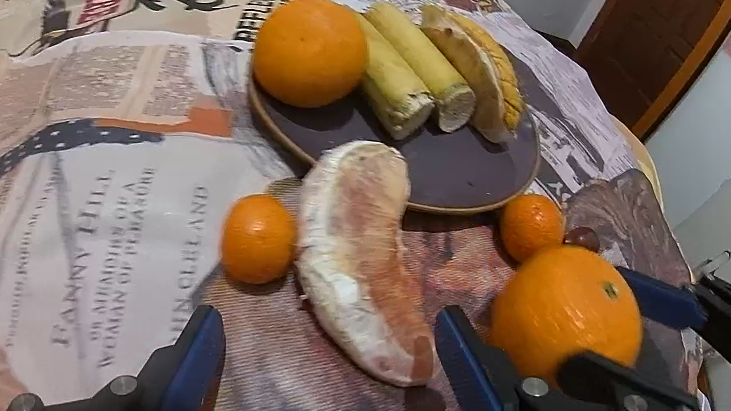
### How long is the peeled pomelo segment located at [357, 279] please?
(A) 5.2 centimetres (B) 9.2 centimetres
B

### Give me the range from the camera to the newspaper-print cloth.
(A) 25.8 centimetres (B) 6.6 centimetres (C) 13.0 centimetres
C

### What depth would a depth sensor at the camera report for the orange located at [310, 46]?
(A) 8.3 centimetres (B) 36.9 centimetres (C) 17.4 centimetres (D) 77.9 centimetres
C

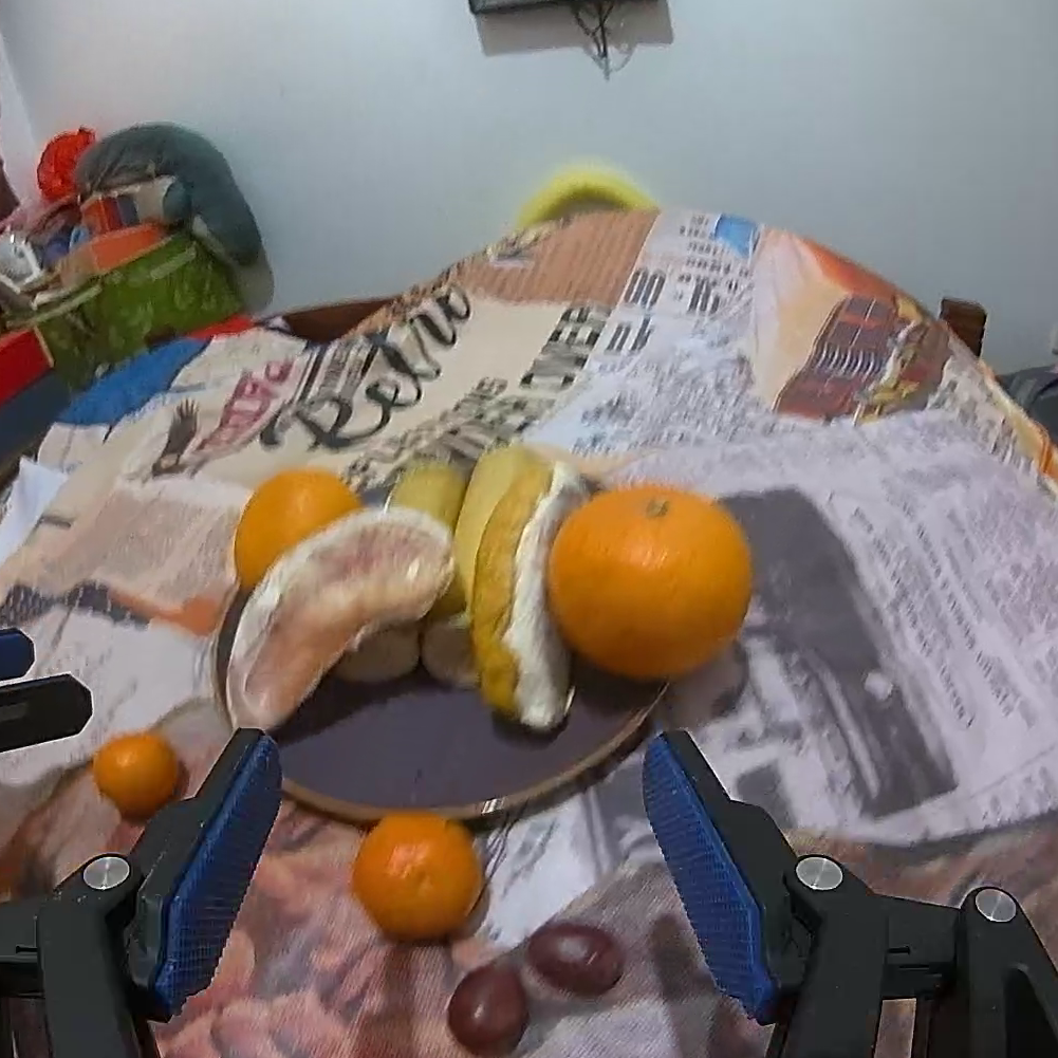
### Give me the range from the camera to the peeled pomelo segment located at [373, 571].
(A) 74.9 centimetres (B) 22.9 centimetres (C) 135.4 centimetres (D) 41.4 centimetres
B

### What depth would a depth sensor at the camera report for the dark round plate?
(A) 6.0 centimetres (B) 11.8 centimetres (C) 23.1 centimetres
C

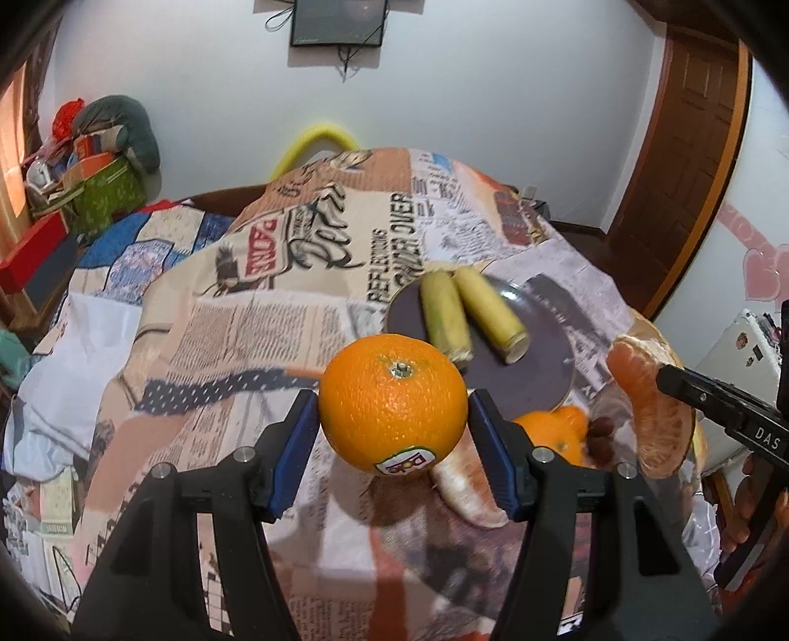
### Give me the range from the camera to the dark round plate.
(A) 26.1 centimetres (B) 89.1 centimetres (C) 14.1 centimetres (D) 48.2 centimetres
A

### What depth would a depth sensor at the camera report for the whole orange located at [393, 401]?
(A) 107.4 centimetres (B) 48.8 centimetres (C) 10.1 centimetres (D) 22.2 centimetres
C

